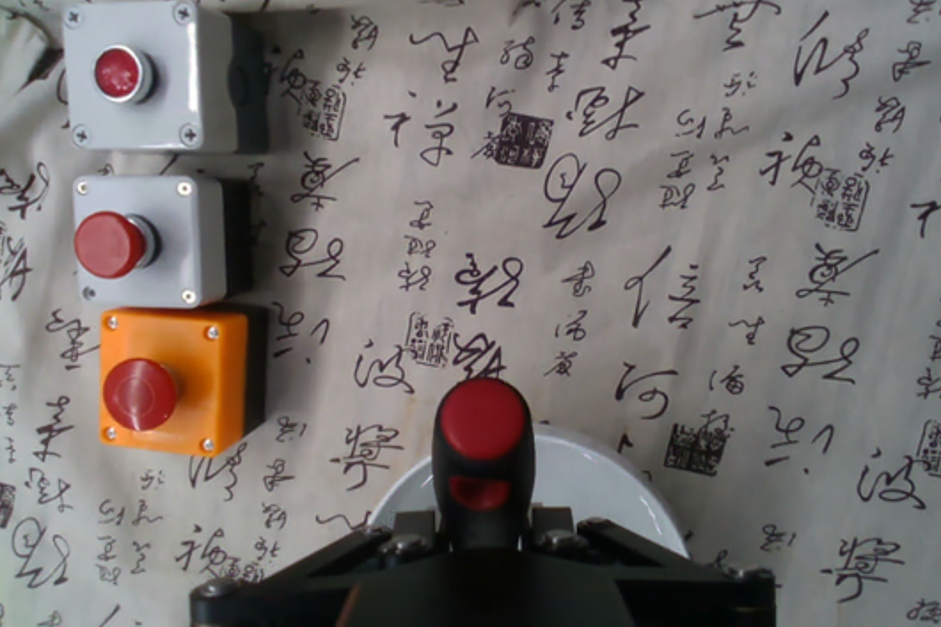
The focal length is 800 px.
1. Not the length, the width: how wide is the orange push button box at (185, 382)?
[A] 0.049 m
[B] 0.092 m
[B]
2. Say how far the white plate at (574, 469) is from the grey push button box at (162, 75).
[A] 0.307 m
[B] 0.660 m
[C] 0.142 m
[A]
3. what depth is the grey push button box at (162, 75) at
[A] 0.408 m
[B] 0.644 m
[A]
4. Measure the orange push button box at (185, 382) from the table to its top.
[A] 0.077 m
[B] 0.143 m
[A]
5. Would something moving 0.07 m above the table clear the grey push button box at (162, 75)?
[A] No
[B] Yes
[A]
